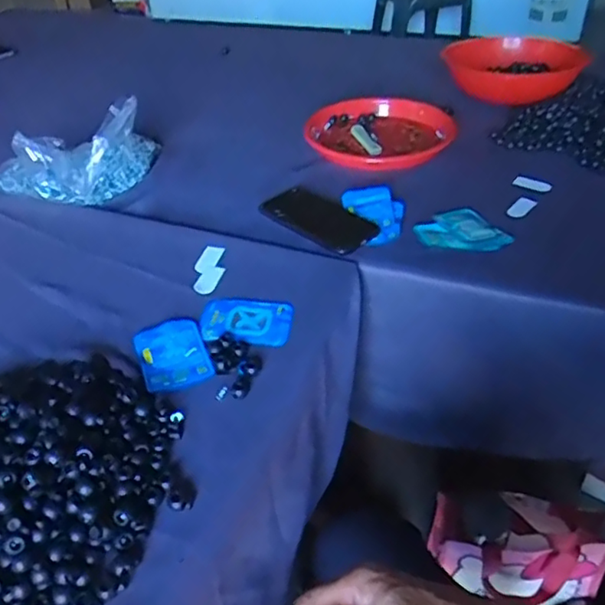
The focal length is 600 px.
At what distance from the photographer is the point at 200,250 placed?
738mm

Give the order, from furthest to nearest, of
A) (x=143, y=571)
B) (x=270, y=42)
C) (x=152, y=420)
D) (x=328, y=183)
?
1. (x=270, y=42)
2. (x=328, y=183)
3. (x=152, y=420)
4. (x=143, y=571)

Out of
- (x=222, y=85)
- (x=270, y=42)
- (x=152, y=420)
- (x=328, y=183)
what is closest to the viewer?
(x=152, y=420)

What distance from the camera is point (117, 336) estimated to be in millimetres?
621

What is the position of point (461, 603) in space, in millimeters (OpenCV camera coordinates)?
(85, 162, 320)

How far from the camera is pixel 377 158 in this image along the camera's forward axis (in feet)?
2.963

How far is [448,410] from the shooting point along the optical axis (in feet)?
2.651

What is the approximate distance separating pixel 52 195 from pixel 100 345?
1.035ft

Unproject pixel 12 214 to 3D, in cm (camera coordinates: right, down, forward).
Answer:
(-39.1, -11.9, 80.3)

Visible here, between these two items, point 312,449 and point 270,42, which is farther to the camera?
point 270,42

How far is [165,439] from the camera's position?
0.513m

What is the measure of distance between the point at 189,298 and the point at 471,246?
350 mm

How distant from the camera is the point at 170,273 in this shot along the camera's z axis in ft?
2.332

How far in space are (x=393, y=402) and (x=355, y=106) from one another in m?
0.522

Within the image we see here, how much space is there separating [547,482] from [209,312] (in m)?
0.745

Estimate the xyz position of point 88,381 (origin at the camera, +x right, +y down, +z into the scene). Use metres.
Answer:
(-0.195, 0.072, 0.542)

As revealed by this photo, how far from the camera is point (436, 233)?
2.473ft

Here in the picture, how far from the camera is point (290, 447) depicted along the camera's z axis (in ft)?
1.928

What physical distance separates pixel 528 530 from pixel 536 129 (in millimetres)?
605

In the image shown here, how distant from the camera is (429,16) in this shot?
2553mm

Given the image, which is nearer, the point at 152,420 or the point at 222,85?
the point at 152,420

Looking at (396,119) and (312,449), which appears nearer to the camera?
(312,449)

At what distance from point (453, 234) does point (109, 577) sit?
0.543m
